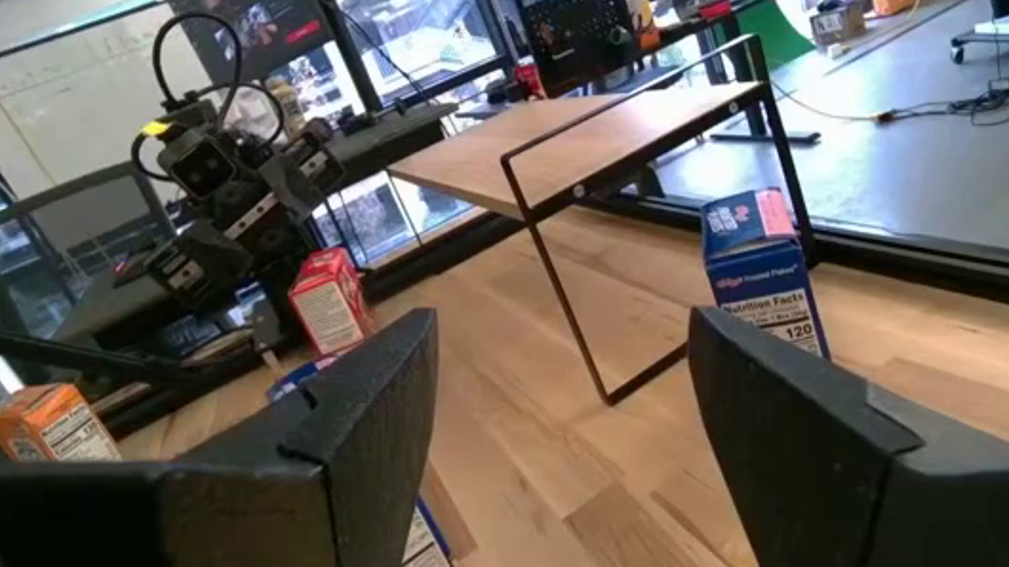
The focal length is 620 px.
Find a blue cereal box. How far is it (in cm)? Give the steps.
Pixel: (756, 271)
Edges: (714, 295), (806, 270)
Apparent span = sqrt((806 - 714)^2 + (295 - 270)^2) = 95 px
Real span ≈ 4.0 cm
Distance = focal length * real span / apparent span = 620 * 4.0 / 95 = 26.1 cm
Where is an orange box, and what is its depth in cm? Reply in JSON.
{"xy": [40, 423], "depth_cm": 45.9}
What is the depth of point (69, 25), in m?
2.783
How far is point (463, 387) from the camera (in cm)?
50.0
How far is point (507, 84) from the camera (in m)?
2.754
